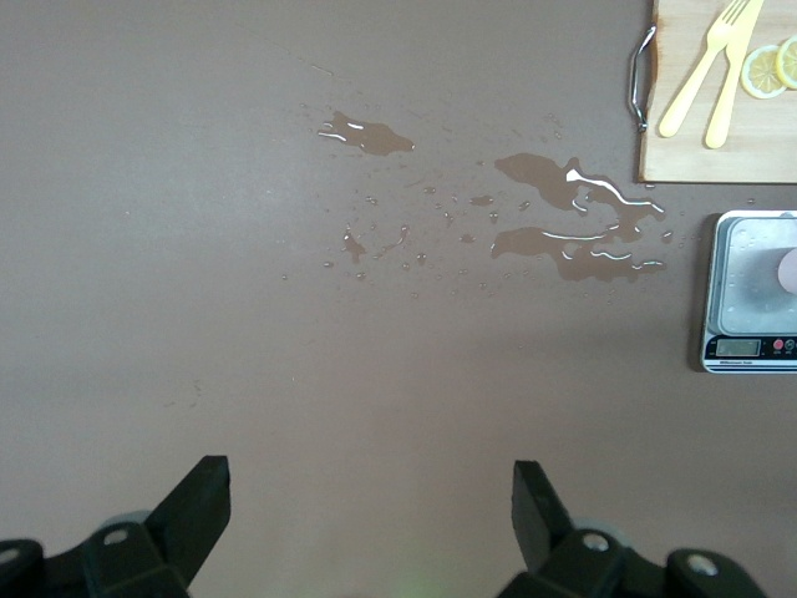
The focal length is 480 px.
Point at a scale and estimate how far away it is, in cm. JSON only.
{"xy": [751, 302], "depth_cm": 57.9}
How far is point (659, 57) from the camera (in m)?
0.56
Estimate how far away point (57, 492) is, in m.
0.66
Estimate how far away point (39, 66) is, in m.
0.56
